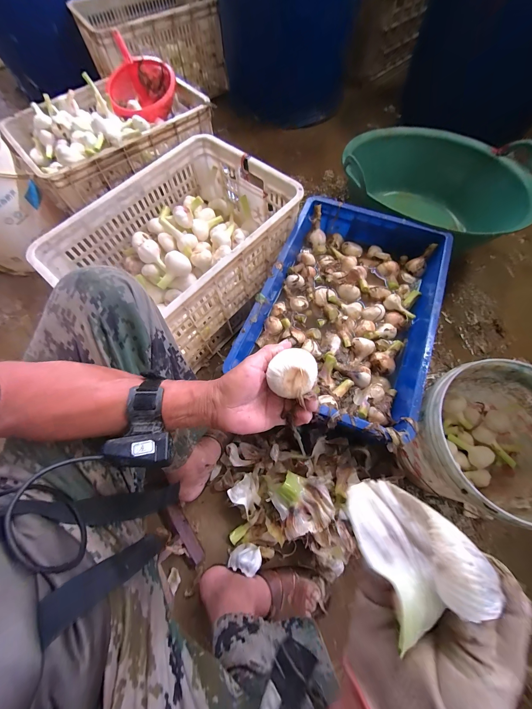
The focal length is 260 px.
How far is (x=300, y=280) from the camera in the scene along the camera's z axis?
641 millimetres

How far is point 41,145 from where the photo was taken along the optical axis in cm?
77.2

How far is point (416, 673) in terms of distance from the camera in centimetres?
15.0

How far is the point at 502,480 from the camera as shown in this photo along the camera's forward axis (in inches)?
21.40

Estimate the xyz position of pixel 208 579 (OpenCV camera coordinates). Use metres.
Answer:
(-0.108, 0.425, 0.492)

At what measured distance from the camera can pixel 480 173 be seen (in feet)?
2.69

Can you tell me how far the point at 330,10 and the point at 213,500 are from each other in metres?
1.73

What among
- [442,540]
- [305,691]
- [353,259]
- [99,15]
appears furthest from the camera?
[99,15]

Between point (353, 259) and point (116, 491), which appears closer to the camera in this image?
point (116, 491)

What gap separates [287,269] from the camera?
2.132ft

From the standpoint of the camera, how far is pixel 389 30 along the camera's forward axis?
44.92 inches

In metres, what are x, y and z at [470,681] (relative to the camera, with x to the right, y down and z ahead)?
(0.109, 0.174, 0.138)

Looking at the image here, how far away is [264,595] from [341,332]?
52.1 centimetres

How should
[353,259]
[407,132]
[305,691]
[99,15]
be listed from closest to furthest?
[305,691], [353,259], [407,132], [99,15]

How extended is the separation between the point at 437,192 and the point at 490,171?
137mm

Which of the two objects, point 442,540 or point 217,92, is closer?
point 442,540

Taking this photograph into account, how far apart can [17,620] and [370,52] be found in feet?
6.39

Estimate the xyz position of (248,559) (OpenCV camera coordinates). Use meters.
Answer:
(-0.034, 0.395, 0.503)

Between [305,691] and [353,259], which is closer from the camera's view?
[305,691]

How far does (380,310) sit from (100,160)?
82.2cm

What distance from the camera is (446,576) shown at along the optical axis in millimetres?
146

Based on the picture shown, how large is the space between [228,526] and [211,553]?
0.206ft

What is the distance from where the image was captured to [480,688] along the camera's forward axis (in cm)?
13.7
